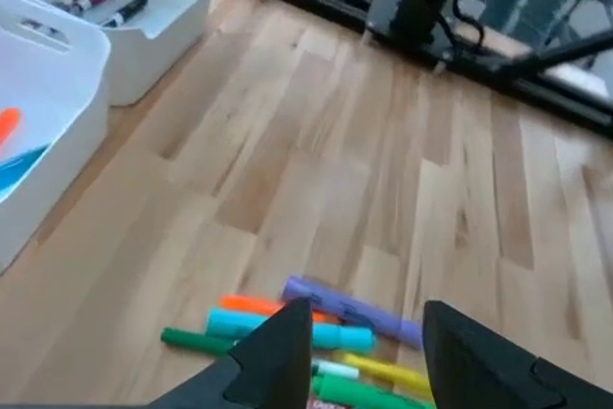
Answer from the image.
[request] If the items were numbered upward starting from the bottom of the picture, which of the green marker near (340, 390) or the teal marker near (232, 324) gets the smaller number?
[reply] the green marker
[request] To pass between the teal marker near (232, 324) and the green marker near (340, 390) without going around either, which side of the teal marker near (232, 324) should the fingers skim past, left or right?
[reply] right
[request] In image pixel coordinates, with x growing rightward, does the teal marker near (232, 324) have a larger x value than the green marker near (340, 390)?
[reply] no
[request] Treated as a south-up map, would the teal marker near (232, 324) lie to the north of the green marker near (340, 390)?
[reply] no
